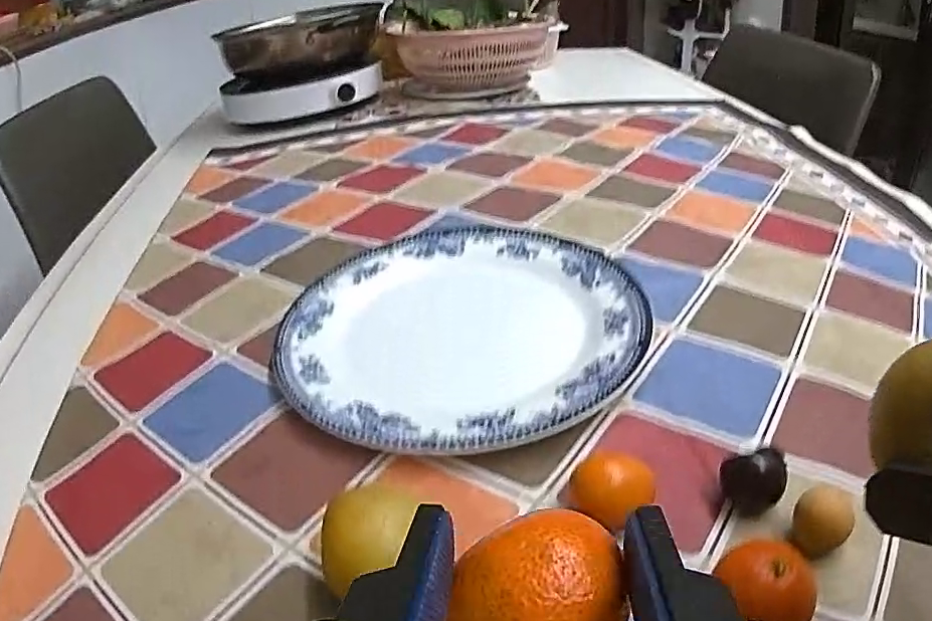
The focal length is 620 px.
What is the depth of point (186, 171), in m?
0.645
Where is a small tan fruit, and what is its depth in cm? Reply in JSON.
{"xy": [824, 521], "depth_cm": 22.3}
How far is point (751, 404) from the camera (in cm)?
30.9
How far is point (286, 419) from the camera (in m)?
0.303
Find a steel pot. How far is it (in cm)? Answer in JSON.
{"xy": [303, 42], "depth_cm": 69.4}
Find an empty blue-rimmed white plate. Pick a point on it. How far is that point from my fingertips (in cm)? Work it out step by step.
Where the fingertips would meet: pixel (536, 528), depth: about 13.1 cm
Empty blue-rimmed white plate: pixel (305, 368), depth: about 31.9 cm
Forward = object depth - fingertip depth = 31.9 - 13.1 = 18.8 cm
Right of the fingertips: about -12.6 cm
Down from the fingertips: about -3.4 cm
Total distance = sqrt(forward^2 + right^2 + down^2) = sqrt(18.8^2 + (-12.6)^2 + (-3.4)^2) = 22.9 cm
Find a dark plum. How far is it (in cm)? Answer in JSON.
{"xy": [754, 480], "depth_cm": 24.3}
